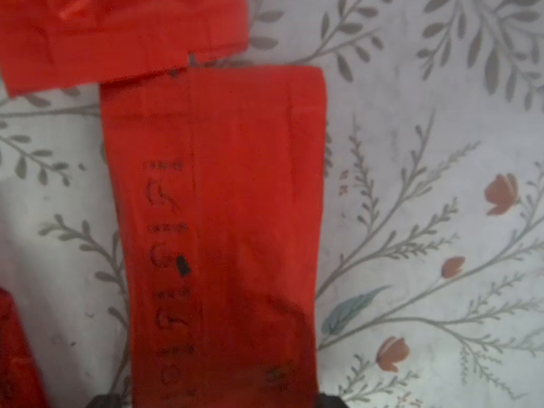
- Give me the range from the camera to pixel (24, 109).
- 7.4 centimeters
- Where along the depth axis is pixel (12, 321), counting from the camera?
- 7.6 centimeters
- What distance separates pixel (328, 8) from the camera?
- 9.3 centimeters
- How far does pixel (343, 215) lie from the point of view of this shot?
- 10.4 centimeters
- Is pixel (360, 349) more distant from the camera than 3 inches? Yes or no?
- yes
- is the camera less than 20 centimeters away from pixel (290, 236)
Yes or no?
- yes
